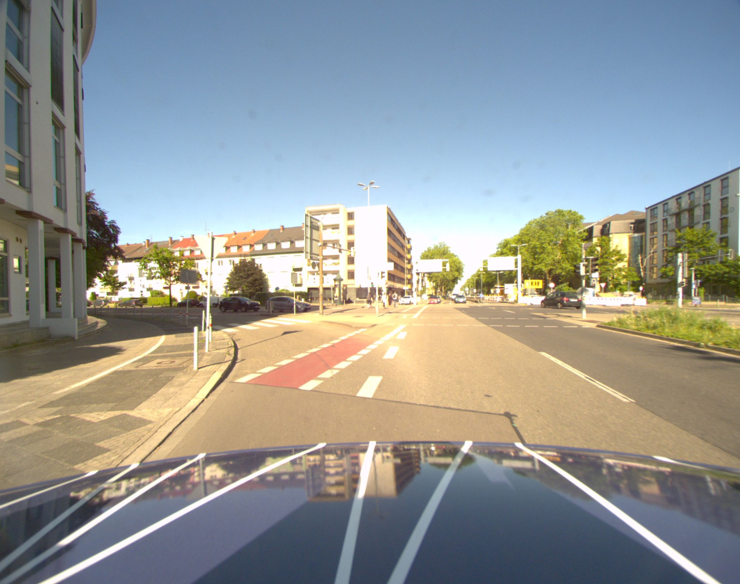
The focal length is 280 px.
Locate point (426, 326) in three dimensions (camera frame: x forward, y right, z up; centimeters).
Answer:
(1425, 282, -174)

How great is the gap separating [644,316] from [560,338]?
12.1 ft

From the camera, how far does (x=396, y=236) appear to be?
2424 inches

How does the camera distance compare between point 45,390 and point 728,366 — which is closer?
point 45,390

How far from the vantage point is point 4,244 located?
9.99m

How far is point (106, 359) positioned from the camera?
734 cm

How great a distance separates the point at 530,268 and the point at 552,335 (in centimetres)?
7313

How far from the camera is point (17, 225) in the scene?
1017 cm

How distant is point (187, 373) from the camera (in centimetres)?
593

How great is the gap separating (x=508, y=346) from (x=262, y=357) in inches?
283

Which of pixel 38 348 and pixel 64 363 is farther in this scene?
pixel 38 348

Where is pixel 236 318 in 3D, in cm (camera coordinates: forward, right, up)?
(2164, -1020, -200)

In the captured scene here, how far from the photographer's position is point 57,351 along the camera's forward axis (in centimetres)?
835

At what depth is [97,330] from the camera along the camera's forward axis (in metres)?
12.2

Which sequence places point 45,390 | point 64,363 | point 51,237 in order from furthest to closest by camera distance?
point 51,237 > point 64,363 > point 45,390

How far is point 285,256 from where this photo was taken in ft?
184

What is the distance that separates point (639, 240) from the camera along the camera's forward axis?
191 feet

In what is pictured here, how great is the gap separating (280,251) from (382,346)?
5054cm

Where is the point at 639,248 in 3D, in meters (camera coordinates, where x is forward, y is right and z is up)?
(58.17, 55.37, 8.88)

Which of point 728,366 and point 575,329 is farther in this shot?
point 575,329

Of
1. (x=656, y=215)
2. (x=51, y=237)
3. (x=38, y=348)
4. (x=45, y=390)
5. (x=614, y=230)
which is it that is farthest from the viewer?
(x=614, y=230)

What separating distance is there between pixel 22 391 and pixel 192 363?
2.56 m

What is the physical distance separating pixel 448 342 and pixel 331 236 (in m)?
45.3
